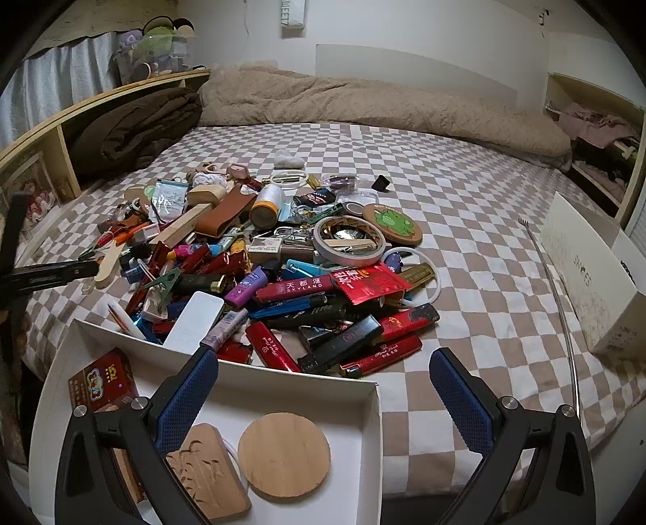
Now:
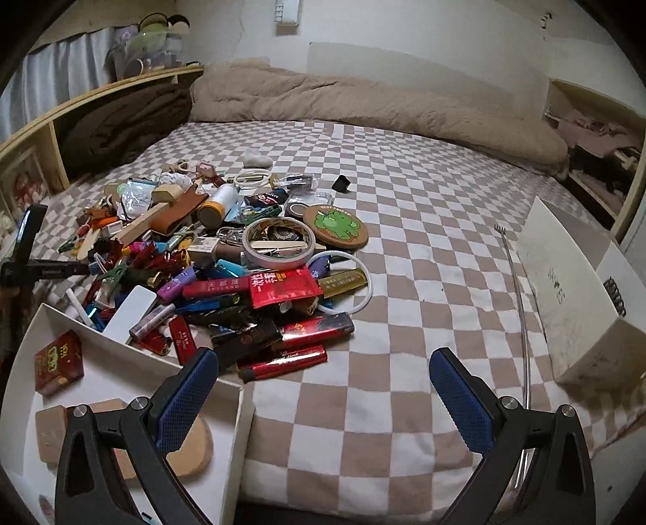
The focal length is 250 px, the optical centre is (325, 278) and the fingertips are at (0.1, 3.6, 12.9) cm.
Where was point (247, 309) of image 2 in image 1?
[344, 307]
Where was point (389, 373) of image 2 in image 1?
[473, 354]
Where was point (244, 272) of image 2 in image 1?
[320, 271]
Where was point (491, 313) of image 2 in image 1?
[533, 297]
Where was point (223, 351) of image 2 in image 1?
[324, 351]
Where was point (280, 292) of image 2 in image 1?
[374, 288]
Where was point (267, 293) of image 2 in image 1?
[362, 290]
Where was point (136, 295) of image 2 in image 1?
[197, 302]
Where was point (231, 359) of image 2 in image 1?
[333, 359]
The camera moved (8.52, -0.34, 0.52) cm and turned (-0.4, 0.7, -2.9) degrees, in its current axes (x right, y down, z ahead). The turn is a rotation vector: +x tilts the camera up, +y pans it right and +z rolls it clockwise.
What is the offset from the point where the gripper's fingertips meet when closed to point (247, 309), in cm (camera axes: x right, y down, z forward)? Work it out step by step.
Same point in image 1: (344, 307)
Lens distortion: small
With the camera's turn undone = (344, 307) rotated by (0.4, -0.7, 2.9) degrees = (339, 306)
Shift in x = 339 - 247 = 92 px
Pixels from centre = 339 - 325 = 14 px
Depth = (focal length · move right - pixels from centre · move ahead) / shift = (250 · 8.52 - 14 · 0.52) / 92 = (2130 - 7.28) / 92 = 2122.72 / 92 = 23.1 cm
Right of the camera ≈ -7.4 cm
Down from the camera ≈ 3.0 cm
From the fingertips = (right, down, depth) - fingertips = (-7.4, 3.0, 23.1) - (0.1, 3.6, 12.9) = (-7.5, -0.6, 10.2) cm
Between the fingers? no
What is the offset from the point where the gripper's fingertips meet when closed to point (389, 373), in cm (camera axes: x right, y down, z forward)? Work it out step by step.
Same point in image 1: (473, 354)
Lens distortion: too large to triangulate
Estimated depth ≈ 21.0 cm
Right of the camera ≈ 5.8 cm
Down from the camera ≈ 8.7 cm
From the fingertips = (right, down, depth) - fingertips = (5.8, 8.7, 21.0) - (0.1, 3.6, 12.9) = (5.7, 5.1, 8.1) cm
Between the fingers? no
